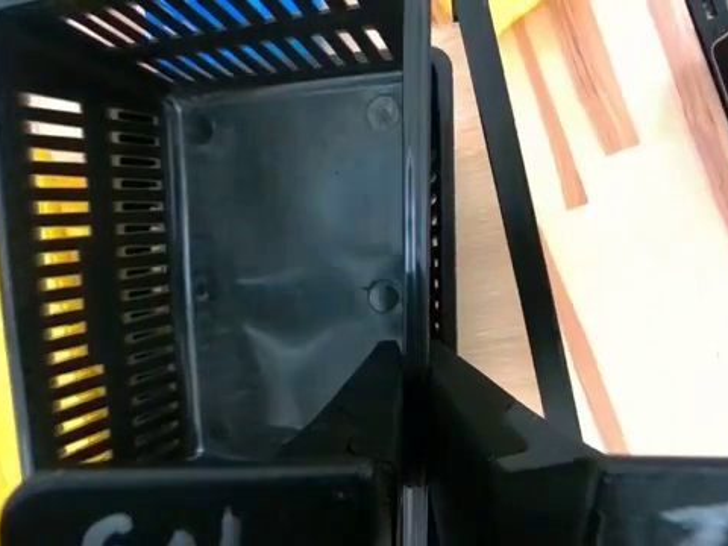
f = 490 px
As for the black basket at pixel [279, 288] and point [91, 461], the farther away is the black basket at pixel [279, 288].
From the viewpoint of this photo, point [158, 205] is 0.160 m away.
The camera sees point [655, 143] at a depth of 0.324 m.
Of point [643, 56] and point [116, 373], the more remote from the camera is point [643, 56].
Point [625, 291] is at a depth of 0.329 m.
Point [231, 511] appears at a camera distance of 0.036 m.
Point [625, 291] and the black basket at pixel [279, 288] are 0.263 m apart.
